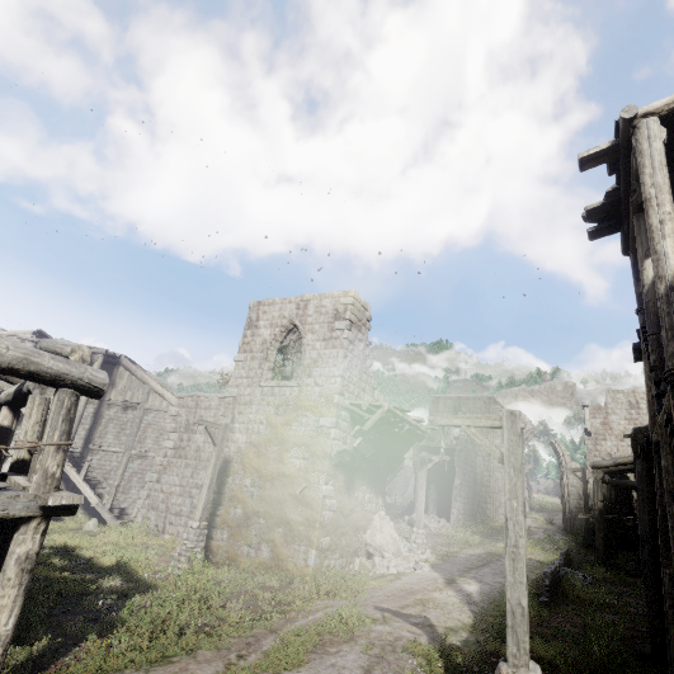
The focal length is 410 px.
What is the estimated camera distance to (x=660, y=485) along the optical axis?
28.6 ft

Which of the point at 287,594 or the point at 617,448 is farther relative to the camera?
the point at 617,448

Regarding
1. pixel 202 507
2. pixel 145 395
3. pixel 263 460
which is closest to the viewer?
pixel 202 507

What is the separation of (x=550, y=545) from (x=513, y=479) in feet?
76.0

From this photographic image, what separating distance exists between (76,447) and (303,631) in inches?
913

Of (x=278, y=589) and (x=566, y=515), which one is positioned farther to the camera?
(x=566, y=515)

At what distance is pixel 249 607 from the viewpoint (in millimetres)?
11338

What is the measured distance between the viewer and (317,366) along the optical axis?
17546 mm

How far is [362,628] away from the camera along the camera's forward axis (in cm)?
1006

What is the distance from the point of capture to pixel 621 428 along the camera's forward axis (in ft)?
101

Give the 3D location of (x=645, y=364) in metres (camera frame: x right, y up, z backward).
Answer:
(7.63, -0.70, -9.66)

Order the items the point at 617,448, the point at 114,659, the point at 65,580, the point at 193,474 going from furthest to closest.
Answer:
1. the point at 617,448
2. the point at 193,474
3. the point at 65,580
4. the point at 114,659

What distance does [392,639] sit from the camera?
9.54 metres

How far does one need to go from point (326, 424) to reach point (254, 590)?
19.3ft

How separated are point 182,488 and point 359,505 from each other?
8.80 meters

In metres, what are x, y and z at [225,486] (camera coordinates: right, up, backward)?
(-4.60, -6.23, -17.49)

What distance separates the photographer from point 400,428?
60.1 ft

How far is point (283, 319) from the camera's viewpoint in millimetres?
19577

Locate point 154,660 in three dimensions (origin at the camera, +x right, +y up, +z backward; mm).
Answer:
(-3118, -5561, -7417)

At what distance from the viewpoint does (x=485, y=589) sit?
47.1ft

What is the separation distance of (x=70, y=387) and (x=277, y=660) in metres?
6.46

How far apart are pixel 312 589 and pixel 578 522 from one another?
27002mm
